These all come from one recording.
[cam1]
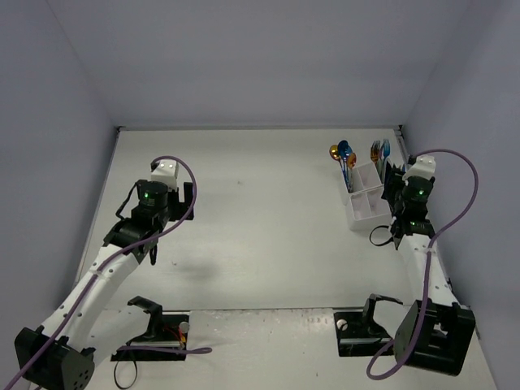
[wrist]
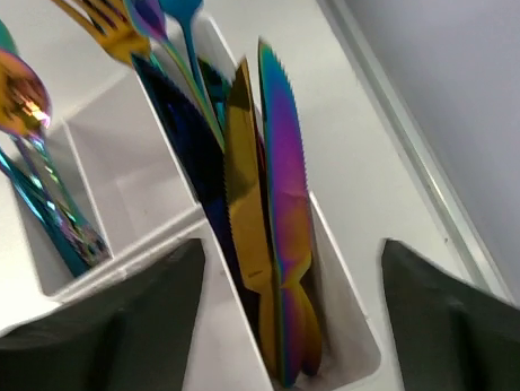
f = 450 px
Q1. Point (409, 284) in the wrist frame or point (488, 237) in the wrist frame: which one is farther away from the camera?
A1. Point (488, 237) in the wrist frame

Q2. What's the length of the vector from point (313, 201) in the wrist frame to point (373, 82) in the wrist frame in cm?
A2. ~24.3 cm

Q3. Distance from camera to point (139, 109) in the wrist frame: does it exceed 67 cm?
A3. No

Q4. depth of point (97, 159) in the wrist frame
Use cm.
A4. ~30.0 cm

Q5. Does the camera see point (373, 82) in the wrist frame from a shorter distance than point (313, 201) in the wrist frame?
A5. No

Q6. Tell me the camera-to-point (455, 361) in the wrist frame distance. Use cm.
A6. ~8.0 cm

